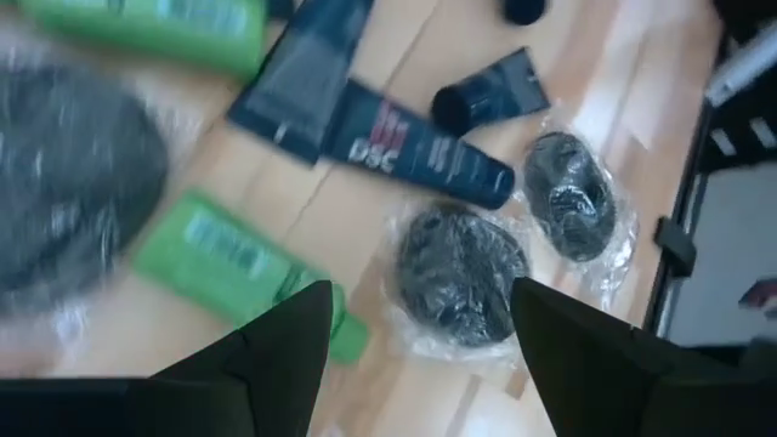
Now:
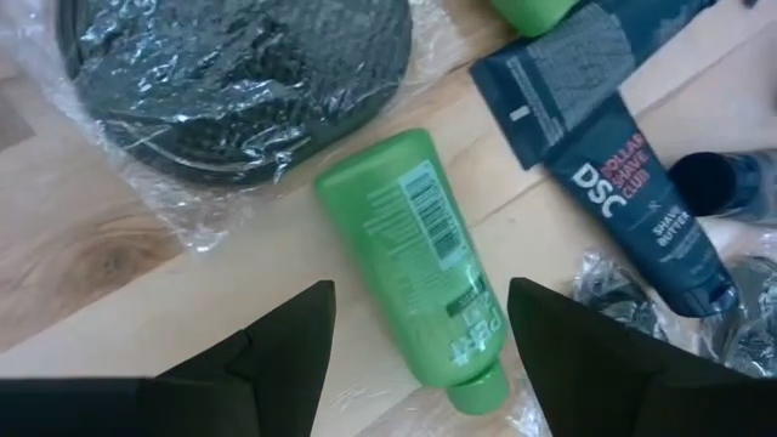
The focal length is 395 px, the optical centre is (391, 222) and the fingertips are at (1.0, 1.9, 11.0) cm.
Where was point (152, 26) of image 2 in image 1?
out of view
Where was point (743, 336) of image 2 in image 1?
[555, 198]
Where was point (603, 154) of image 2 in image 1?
[367, 127]
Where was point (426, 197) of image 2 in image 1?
[213, 235]
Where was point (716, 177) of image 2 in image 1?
[456, 104]
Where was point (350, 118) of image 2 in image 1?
[140, 204]
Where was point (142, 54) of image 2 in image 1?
out of view
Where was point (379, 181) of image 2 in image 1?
[168, 241]
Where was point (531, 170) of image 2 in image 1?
[317, 165]
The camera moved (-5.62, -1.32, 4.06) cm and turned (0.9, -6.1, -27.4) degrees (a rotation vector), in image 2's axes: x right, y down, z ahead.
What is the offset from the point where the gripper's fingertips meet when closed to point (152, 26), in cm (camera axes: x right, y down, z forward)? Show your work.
In image 1: out of view, so can't triangulate
Estimated depth: about 9.8 cm
Right of the camera = (x - centre x) * depth / focal length = (152 - 391) * 9.8 / 395 = -5.9 cm
Down from the camera = (y - centre y) * depth / focal length = (26 - 222) * 9.8 / 395 = -4.9 cm
From the fingertips = (right, down, depth) - fingertips = (-5.9, -4.9, 9.8) - (1.0, 1.9, 11.0) = (-6.9, -6.8, -1.2) cm
Between the fingers? no
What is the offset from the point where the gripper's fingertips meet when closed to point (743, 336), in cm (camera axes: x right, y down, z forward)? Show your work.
In image 1: (555, 198)
Lens distortion: small
Without the rotation = (555, 198) rotated by (-0.9, 6.1, 27.4) degrees = (596, 295)
Shift in x = 596 - 743 = -147 px
Pixels from centre = 596 - 391 = 205 px
Depth = (focal length * move right - pixels from centre * move ahead) / shift = (395 * (-5.62) - 205 * 4.06) / (-147) = (-2219.9 - 832.3) / (-147) = -3052.2 / (-147) = 20.8 cm
Right of the camera: about 18.9 cm
Down from the camera: about 6.1 cm
From the fingertips = (right, down, depth) - fingertips = (18.9, 6.1, 20.8) - (1.0, 1.9, 11.0) = (17.9, 4.2, 9.8) cm
Between the fingers? no
